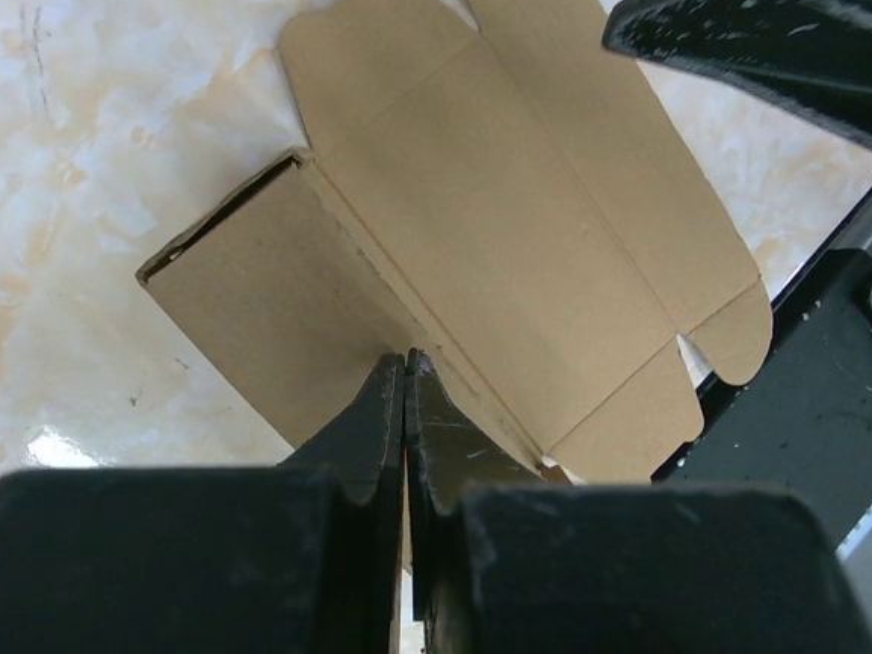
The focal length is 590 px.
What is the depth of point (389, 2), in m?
0.24
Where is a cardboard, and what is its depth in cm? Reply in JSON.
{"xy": [500, 207], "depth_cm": 26.1}
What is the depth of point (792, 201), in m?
0.30
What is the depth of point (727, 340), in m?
0.29
